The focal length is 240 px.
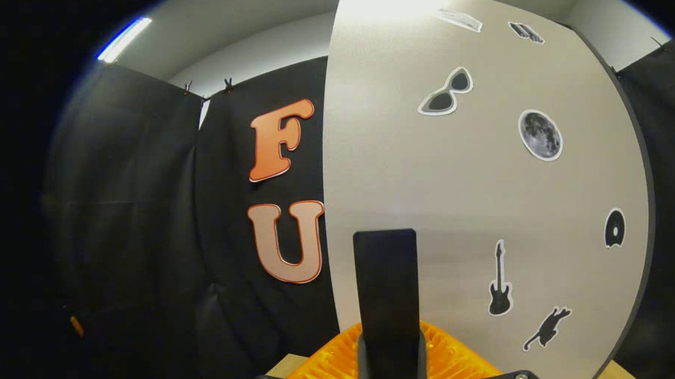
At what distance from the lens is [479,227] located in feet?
0.471

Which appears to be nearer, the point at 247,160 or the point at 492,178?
the point at 492,178

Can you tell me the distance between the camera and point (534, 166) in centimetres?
13.6

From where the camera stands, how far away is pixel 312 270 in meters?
0.687

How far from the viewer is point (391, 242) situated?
0.396 ft

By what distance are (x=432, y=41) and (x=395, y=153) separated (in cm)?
13.3

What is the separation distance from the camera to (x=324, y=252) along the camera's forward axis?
679 millimetres

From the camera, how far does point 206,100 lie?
39.15 inches

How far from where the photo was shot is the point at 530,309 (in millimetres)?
121

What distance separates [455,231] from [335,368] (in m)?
0.126

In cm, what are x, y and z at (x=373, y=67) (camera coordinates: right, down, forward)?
(2.4, -11.9, 17.6)

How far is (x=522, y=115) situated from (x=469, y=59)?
7.3 cm

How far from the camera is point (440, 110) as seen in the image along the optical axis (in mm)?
159

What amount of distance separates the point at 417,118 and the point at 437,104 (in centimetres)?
2.1

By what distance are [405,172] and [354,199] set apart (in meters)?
0.042

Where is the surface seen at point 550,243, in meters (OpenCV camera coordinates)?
(0.164, 0.044, 0.126)

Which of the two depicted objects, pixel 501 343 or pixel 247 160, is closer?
pixel 501 343

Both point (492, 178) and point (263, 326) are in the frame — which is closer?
point (492, 178)

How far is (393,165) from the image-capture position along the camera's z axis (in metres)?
0.164

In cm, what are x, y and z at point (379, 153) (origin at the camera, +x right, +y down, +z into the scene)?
(3.0, -3.0, 16.8)

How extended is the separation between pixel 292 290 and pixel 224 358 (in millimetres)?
486
